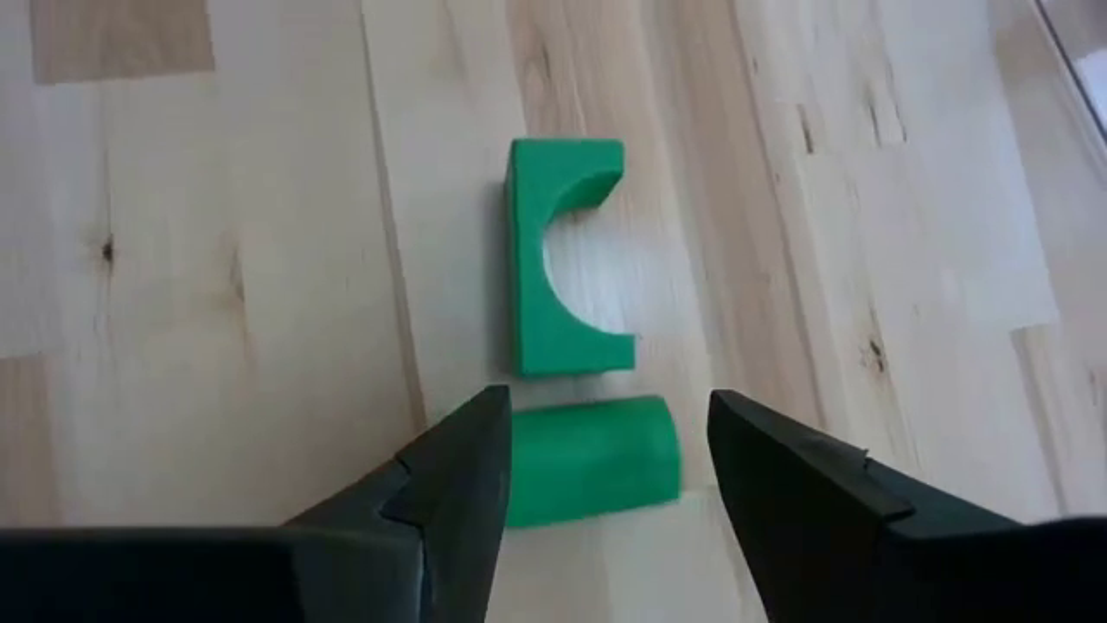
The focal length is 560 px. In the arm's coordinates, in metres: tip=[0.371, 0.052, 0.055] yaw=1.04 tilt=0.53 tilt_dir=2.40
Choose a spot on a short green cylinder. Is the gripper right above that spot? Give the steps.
Short green cylinder: at (588, 457)
Where the gripper would land: (590, 406)
Error right in the picture ≈ -0.001 m
Error up in the picture ≈ -0.011 m
Picture right, in the arm's axes = (cos(yaw), sin(yaw)) = (cos(1.04), sin(1.04)) = (0.506, 0.862)
Picture up, in the arm's axes = (-sin(yaw), cos(yaw)) = (-0.862, 0.506)
Move = error right · picture right + error up · picture up = -0.001 · (0.506, 0.862) + (-0.011) · (-0.862, 0.506) = (0.009, -0.006) m
Goal = tip + move = (0.371, 0.052) + (0.009, -0.006) = (0.380, 0.046) m
Distance to move = √(0.009² + (-0.006)²) = 0.011 m
Lined up (within 0.02 m)? 0.011 < 0.02, so yes
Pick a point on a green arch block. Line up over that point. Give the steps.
Green arch block: at (531, 260)
Where the gripper would land: (590, 406)
Error right in the picture ≈ -0.016 m
Error up in the picture ≈ 0.037 m
Picture right, in the arm's axes = (cos(yaw), sin(yaw)) = (cos(1.04), sin(1.04)) = (0.506, 0.862)
Picture up, in the arm's axes = (-sin(yaw), cos(yaw)) = (-0.862, 0.506)
Move = error right · picture right + error up · picture up = -0.016 · (0.506, 0.862) + 0.037 · (-0.862, 0.506) = (-0.040, 0.005) m
Goal = tip + move = (0.371, 0.052) + (-0.040, 0.005) = (0.331, 0.057) m
Distance to move = √((-0.040)² + 0.005²) = 0.040 m
Lined up before the move (within 0.02 m)? 0.040 ≥ 0.02, so no
